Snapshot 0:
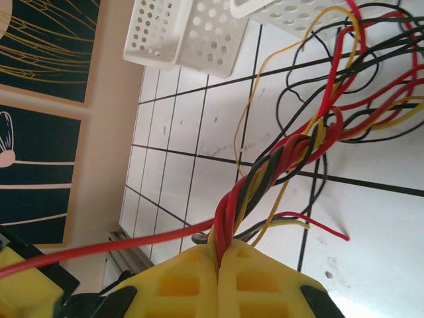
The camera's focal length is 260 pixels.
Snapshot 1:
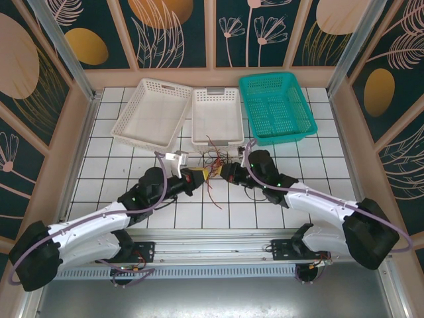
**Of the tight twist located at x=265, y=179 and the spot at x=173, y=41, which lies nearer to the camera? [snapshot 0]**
tight twist located at x=265, y=179

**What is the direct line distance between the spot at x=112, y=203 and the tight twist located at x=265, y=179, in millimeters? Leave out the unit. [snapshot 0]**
675

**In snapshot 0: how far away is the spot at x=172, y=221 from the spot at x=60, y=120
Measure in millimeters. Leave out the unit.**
403

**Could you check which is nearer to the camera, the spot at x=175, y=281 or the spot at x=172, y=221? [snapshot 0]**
spot at x=175, y=281

